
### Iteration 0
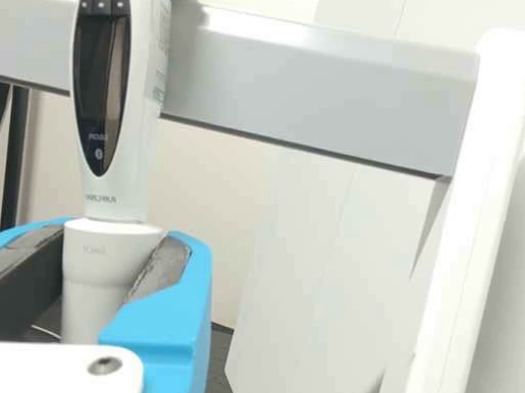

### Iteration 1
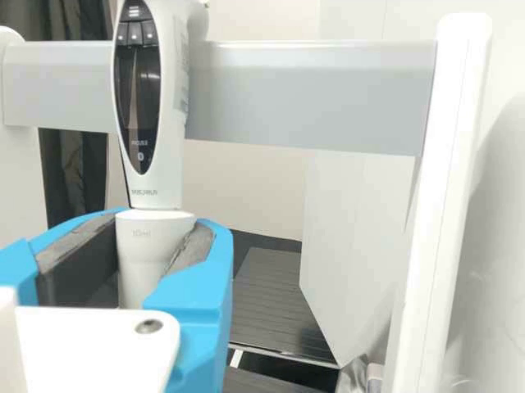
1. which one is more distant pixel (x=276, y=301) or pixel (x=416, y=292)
pixel (x=276, y=301)
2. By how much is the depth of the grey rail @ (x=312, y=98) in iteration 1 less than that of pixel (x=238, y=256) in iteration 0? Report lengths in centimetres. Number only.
81.6
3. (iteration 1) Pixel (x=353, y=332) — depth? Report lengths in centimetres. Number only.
36.0
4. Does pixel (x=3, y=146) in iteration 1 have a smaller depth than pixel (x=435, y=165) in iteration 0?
no
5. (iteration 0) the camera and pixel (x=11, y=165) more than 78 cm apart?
yes
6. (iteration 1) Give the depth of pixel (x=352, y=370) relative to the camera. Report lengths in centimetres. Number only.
31.6
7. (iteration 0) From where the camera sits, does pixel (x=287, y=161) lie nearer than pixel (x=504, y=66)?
no
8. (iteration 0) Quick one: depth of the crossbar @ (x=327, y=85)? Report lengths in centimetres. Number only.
18.1
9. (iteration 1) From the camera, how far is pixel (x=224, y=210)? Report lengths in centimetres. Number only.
112.2
